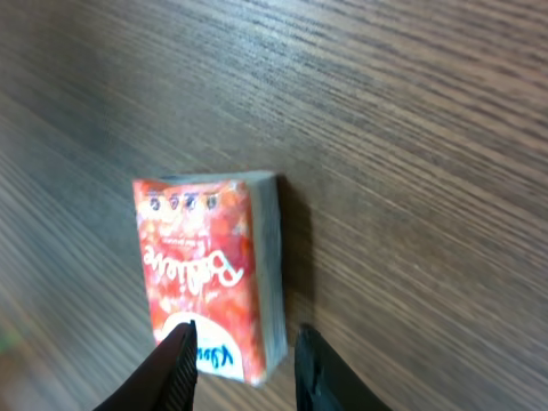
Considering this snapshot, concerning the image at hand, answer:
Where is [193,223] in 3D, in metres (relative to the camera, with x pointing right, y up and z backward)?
(-0.027, -0.006, -0.122)

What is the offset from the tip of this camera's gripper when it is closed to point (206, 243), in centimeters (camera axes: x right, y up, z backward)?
(-1.5, 2.2, -2.6)

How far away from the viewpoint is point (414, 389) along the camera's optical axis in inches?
5.15

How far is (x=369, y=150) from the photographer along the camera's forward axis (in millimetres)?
125

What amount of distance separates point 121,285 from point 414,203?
0.483 feet

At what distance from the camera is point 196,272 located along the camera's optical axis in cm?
12.4

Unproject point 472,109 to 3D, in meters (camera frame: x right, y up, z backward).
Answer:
(0.057, 0.028, -0.111)

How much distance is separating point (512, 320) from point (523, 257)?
0.064ft

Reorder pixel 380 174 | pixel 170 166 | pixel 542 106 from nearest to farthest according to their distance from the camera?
pixel 542 106
pixel 380 174
pixel 170 166

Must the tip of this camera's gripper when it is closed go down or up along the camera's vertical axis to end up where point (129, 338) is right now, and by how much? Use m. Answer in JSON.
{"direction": "down", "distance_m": 0.036}

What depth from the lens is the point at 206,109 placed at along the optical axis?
5.87 inches

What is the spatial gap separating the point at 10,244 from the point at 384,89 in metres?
0.243

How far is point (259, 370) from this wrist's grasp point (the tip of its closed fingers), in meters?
0.037

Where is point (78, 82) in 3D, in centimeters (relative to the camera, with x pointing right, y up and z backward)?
(-9.9, 6.2, -17.9)

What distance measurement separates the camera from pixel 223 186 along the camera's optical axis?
0.388 ft

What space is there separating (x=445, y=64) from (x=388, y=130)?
2.4cm

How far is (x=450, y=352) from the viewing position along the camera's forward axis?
124mm

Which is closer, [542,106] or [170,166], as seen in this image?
[542,106]

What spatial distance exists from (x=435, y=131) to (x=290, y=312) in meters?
0.083

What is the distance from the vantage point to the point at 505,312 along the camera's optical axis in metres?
0.116

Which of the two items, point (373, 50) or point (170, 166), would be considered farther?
point (170, 166)

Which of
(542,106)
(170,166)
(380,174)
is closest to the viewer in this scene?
(542,106)

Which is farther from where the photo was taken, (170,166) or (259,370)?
(170,166)

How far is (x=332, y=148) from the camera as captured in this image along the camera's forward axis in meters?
0.130

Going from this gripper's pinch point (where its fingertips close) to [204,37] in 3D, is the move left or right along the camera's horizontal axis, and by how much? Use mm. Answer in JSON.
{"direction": "left", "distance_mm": 20}

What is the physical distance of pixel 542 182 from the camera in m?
0.107
